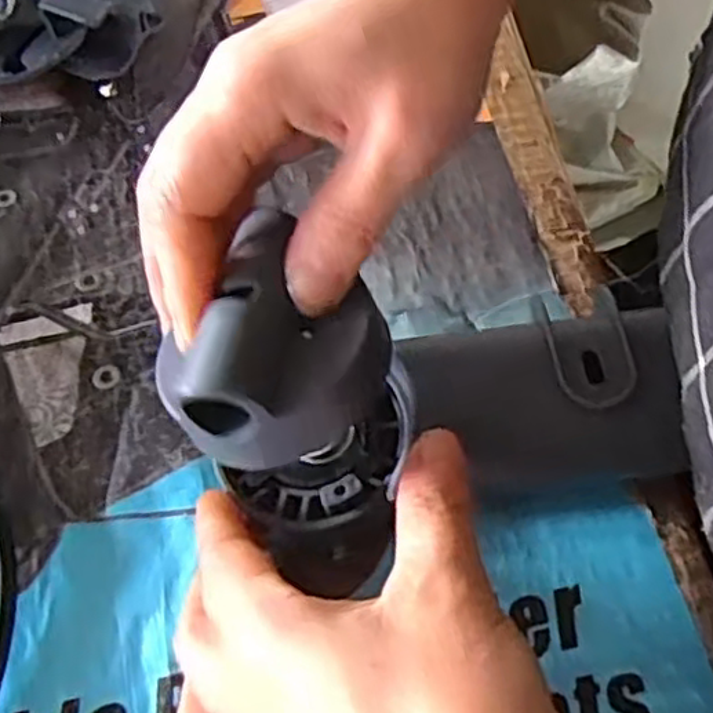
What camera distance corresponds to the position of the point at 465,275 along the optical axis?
332mm

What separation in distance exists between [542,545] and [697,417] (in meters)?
0.08

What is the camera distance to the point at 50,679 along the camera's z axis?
0.28 meters

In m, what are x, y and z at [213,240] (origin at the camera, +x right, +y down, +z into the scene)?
(-0.038, -0.032, 0.227)

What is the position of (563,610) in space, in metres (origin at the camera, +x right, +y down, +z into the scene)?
(0.065, 0.078, 0.272)

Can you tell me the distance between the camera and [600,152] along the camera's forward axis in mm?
1081

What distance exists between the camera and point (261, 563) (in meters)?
0.23

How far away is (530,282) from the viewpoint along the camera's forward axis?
0.33m

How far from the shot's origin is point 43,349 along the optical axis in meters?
0.33

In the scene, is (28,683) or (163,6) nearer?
(28,683)

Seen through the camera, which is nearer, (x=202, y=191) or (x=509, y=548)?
(x=202, y=191)

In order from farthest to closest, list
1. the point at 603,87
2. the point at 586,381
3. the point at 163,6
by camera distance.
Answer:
the point at 603,87 → the point at 163,6 → the point at 586,381

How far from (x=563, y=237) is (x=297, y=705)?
0.21 m

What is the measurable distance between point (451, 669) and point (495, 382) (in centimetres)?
10.5

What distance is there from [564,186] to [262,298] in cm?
17.5

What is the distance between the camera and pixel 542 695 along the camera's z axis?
19.0 centimetres

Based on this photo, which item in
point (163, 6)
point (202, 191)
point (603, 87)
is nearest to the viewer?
point (202, 191)

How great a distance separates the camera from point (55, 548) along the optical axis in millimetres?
298

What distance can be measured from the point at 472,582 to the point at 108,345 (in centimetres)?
18.6

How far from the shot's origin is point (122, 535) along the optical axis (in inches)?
11.79

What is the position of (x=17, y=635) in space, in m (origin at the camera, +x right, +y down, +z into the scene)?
(-0.108, 0.087, 0.285)

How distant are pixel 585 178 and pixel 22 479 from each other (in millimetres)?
943

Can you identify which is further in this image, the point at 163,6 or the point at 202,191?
the point at 163,6
